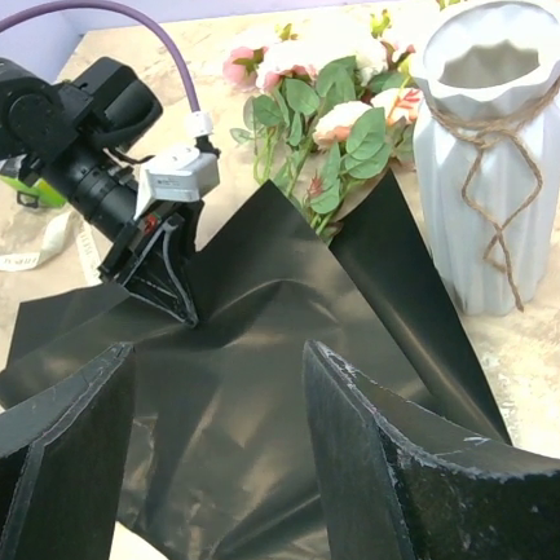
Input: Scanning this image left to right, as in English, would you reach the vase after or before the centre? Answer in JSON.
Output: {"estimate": "after"}
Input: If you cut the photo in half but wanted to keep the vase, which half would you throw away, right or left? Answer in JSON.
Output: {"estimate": "left"}
